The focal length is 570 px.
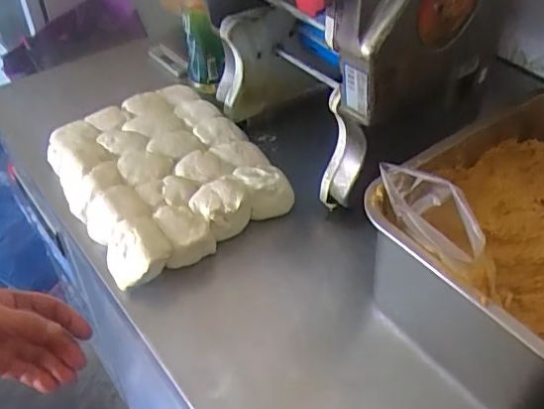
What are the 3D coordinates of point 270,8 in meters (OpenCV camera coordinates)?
(-0.002, -0.236, 0.685)

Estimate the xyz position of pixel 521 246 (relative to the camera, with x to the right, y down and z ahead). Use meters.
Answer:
(0.262, 0.044, 0.597)

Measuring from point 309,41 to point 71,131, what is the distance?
1.114 feet

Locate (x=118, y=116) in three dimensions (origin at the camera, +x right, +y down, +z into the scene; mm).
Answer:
(-211, -120, 780)

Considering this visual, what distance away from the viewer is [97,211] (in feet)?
2.22

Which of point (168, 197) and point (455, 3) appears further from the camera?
point (168, 197)

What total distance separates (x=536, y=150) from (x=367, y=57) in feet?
0.90

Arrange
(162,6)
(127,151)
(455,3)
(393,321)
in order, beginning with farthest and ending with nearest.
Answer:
(162,6), (127,151), (393,321), (455,3)

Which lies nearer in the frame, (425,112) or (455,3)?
(455,3)

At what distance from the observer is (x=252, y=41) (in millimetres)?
766

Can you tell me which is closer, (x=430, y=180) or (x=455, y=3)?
(x=430, y=180)

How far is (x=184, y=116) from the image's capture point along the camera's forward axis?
78.2 centimetres

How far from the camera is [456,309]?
1.919 ft

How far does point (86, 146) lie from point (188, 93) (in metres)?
0.17

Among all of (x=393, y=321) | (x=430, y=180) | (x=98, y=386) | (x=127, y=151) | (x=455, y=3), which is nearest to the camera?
(x=430, y=180)

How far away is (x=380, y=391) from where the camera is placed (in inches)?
22.30

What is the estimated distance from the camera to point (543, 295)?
0.55 meters

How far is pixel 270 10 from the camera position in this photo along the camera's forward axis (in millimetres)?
687

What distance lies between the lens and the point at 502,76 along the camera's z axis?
97.2 cm

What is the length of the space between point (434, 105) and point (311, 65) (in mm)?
172

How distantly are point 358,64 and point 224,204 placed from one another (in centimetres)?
22.8

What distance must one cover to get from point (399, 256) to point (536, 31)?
0.60 m

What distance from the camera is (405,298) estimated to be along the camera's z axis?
1.979ft
